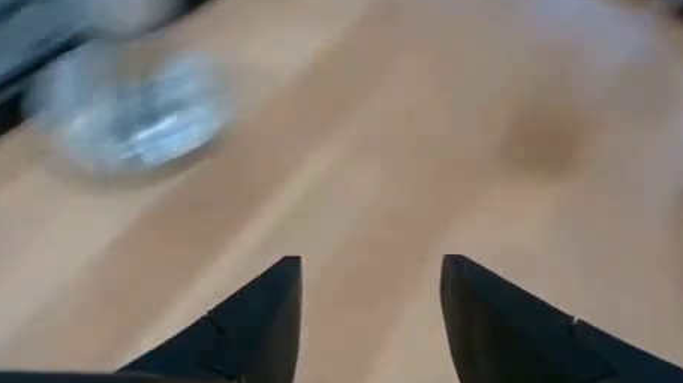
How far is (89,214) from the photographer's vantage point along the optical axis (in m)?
0.263

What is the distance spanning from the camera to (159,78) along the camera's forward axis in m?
0.290

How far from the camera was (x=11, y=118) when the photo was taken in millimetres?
282

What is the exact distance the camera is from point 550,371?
2.49 inches

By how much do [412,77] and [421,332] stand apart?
213 mm

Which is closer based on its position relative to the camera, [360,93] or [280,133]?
[280,133]

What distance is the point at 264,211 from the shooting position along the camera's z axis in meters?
0.288

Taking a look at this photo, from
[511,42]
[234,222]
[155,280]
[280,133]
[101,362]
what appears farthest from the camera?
[511,42]

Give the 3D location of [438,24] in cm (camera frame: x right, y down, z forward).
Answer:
(8.7, -15.2, 44.7)

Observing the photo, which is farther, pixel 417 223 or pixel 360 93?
pixel 360 93

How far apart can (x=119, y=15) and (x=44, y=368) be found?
169 millimetres

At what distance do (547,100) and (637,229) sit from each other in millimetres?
126

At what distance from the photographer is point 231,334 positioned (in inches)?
2.66

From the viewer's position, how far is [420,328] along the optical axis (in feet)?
0.866

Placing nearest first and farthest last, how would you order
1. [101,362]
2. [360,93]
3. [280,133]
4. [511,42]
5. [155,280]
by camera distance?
1. [101,362]
2. [155,280]
3. [280,133]
4. [360,93]
5. [511,42]

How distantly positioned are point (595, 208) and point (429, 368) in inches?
7.09

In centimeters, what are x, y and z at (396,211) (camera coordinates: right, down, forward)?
(3.4, 1.3, 30.8)

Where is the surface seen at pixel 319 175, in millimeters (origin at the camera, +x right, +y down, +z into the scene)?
(-15, -10, 313)

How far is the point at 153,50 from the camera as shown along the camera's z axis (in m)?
0.249

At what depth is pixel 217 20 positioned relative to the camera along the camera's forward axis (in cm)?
38.8

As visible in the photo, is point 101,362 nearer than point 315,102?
Yes

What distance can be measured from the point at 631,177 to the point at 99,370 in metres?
0.376

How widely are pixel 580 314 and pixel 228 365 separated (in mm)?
281
